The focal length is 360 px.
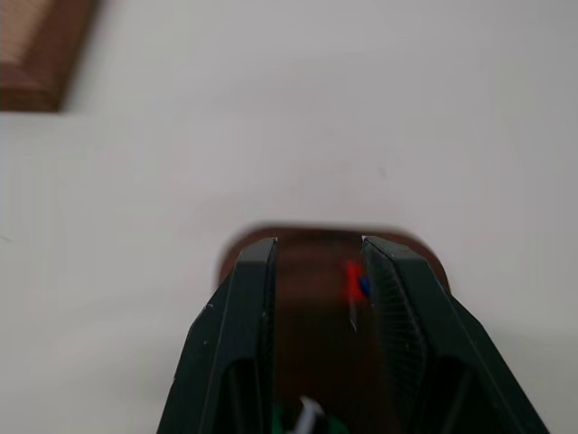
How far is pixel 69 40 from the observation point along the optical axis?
0.615 ft

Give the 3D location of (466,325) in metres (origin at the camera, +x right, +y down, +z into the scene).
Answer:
(0.033, 0.019, 0.063)

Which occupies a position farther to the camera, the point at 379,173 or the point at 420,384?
the point at 379,173

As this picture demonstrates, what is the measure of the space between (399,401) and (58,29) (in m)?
0.227

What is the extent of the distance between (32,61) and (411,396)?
0.208 metres

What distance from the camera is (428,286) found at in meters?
0.069

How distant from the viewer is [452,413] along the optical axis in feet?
0.202

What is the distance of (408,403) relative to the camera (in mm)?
66

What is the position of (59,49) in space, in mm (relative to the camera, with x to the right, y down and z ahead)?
(-117, -87, 181)

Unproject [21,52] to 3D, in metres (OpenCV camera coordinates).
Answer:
(-0.126, -0.079, 0.167)

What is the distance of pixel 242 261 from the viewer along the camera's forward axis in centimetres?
7.6

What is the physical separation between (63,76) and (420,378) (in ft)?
0.678

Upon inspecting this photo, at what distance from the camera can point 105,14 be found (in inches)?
7.98

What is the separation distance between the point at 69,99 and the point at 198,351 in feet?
0.556

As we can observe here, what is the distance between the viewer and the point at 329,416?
3.58 inches

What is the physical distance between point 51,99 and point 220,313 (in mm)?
164

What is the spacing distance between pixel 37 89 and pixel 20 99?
1.1cm

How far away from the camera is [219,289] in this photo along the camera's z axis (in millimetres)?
71

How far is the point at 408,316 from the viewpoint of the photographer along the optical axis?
0.065 meters
